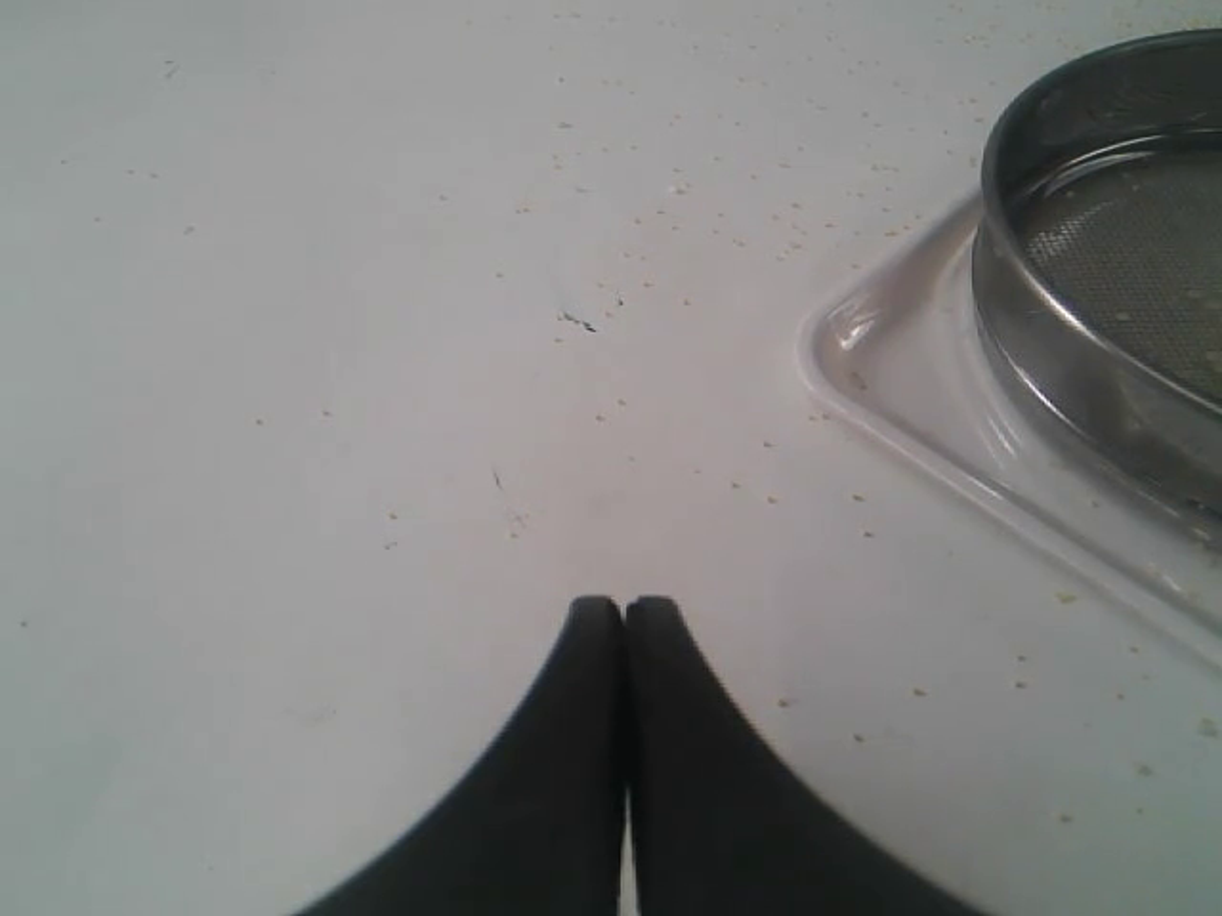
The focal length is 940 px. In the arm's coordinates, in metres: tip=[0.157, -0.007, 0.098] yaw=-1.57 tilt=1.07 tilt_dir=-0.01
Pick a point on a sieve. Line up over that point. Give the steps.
Sieve: at (1096, 256)
Going straight down, the gripper lands at: (607, 893)
Offset right in the picture ≈ 0.165 m
Offset up in the picture ≈ 0.194 m
Picture right, in the arm's axes = (cos(yaw), sin(yaw)) = (cos(-1.57), sin(-1.57)) = (0.001, -1.000)
Picture up, in the arm's axes = (-sin(yaw), cos(yaw)) = (1.000, 0.001)
Move = offset right × picture right + offset up × picture up = 0.165 × (0.001, -1.000) + 0.194 × (1.000, 0.001) = (0.194, -0.165) m
Target = tip + move = (0.157, -0.007) + (0.194, -0.165) = (0.351, -0.172) m
Length of the move = √(0.194² + (-0.165)²) = 0.255 m
Already lined up (within 0.02 m)? 0.255 ≥ 0.02, so no
